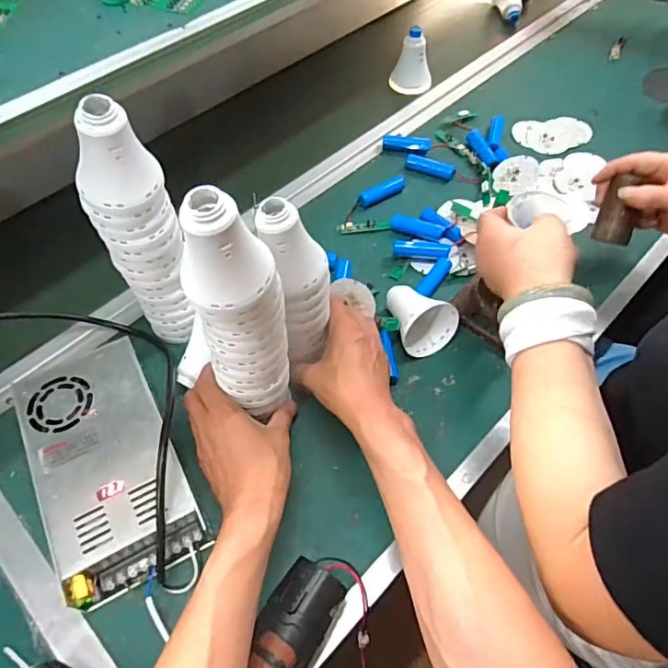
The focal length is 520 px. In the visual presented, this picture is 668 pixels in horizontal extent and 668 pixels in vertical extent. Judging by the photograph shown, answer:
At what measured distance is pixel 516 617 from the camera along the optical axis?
0.343 metres

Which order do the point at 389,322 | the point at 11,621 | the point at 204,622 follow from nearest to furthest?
the point at 204,622 < the point at 11,621 < the point at 389,322

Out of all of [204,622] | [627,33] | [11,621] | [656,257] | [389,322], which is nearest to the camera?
[204,622]

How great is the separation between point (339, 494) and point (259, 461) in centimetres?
10.3

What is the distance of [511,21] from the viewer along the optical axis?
933 mm

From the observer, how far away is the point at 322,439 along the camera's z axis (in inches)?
20.20

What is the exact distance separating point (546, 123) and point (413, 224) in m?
0.292

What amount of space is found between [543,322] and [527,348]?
2.4 centimetres

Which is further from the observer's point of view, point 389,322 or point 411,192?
point 411,192

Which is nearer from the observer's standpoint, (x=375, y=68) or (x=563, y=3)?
(x=375, y=68)

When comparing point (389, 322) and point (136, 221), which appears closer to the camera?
point (136, 221)

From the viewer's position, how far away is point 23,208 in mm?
695

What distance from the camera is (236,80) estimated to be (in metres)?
0.792

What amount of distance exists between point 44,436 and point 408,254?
0.432 meters

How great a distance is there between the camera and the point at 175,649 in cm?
32.3

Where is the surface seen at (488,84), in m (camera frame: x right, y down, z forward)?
(0.243, -0.394, 0.823)

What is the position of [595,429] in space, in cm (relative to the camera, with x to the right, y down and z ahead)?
(18.6, 6.8, 37.0)

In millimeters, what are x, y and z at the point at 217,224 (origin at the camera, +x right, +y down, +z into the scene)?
(-70, -65, 312)

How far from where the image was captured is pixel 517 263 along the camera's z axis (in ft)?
1.439

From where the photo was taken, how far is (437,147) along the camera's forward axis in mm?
745

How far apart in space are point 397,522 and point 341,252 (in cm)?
35.9

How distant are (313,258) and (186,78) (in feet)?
1.492

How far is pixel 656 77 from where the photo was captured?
32.44 inches
